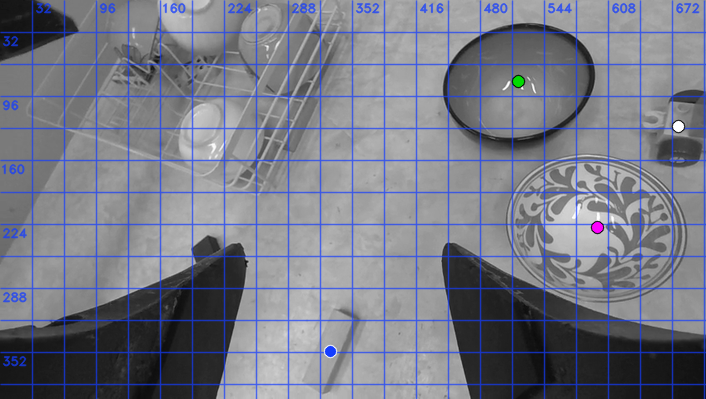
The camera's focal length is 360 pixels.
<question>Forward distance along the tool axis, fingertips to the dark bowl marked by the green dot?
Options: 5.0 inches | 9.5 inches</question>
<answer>9.5 inches</answer>
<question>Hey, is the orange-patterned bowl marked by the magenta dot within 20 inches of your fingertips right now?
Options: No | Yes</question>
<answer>Yes</answer>
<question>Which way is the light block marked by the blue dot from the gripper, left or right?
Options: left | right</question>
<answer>left</answer>
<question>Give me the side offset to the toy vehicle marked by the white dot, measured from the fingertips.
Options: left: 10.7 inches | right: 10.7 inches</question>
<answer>right: 10.7 inches</answer>
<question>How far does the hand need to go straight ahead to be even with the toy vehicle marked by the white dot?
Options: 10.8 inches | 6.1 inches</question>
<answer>6.1 inches</answer>
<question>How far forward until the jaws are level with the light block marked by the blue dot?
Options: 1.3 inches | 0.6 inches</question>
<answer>1.3 inches</answer>
